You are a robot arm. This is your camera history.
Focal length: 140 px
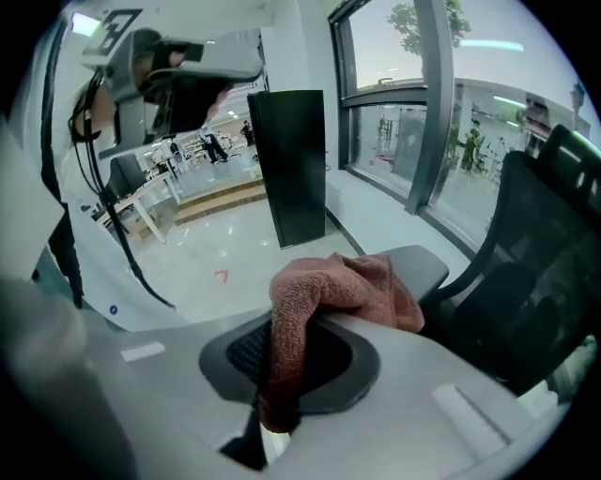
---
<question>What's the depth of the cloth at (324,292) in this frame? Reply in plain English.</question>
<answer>Roughly 8.7 cm from the viewpoint.</answer>
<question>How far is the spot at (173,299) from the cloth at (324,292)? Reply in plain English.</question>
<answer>Approximately 146.2 cm.</answer>
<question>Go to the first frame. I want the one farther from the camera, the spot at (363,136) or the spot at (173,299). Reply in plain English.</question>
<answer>The spot at (363,136) sits farther back.</answer>
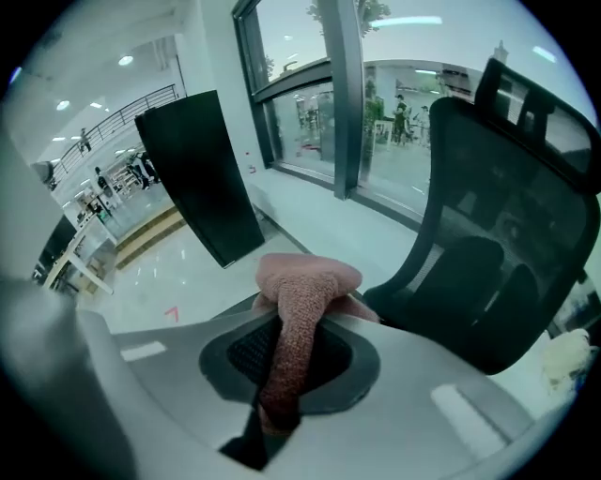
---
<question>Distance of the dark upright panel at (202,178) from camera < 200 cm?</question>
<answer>yes</answer>
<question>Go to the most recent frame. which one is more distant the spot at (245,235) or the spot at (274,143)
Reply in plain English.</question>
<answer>The spot at (274,143), it's more distant.</answer>
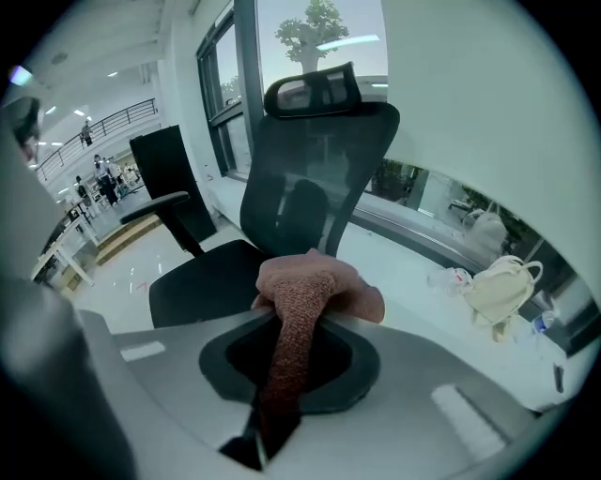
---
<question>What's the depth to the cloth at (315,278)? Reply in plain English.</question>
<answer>9.5 cm, roughly.</answer>
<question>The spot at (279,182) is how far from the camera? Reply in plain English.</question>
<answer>Roughly 47.5 cm from the viewpoint.</answer>
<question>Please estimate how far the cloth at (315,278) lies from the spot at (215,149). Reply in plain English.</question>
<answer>approx 198.8 cm</answer>
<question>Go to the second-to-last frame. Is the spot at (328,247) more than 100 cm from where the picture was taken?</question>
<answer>no</answer>
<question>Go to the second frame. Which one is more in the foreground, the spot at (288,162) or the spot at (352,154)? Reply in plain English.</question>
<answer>The spot at (352,154) is closer.</answer>
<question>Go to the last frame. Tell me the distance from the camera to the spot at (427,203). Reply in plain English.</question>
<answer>It's roughly 61.9 cm from the lens.</answer>
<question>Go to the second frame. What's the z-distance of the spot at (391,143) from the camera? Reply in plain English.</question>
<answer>Around 48.3 cm.</answer>
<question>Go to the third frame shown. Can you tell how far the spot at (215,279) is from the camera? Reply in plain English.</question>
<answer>44.2 cm or so.</answer>
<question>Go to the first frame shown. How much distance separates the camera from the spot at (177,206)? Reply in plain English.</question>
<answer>Around 196.5 cm.</answer>
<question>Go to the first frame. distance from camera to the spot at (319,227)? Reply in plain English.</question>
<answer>The depth is 116.7 cm.</answer>
